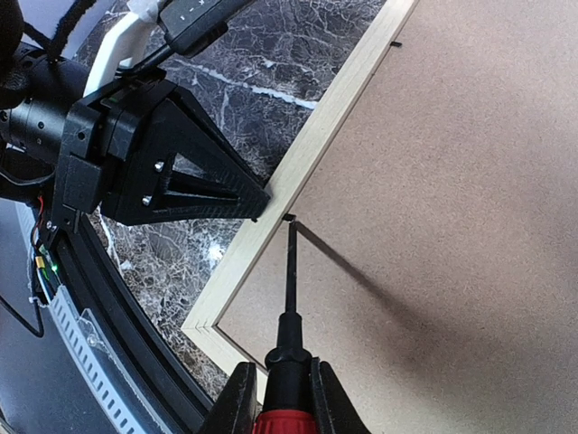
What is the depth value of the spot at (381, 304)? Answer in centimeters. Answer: 15.3 centimeters.
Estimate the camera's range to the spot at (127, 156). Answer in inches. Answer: 4.5 inches.
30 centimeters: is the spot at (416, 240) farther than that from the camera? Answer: No.
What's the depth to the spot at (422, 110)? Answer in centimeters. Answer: 16.1 centimeters.
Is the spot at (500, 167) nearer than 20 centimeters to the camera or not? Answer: Yes.
